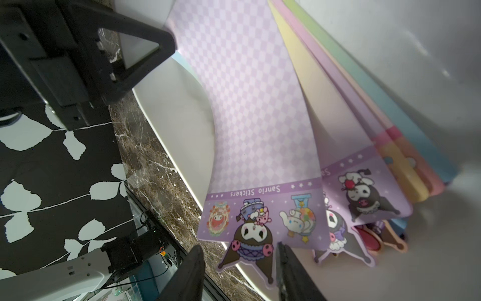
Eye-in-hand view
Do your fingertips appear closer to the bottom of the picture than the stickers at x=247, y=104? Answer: Yes.
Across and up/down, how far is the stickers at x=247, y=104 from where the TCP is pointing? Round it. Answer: Right 1 cm, up 6 cm.
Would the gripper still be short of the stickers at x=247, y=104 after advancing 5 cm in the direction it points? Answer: Yes.
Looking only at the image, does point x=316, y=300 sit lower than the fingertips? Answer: Yes.
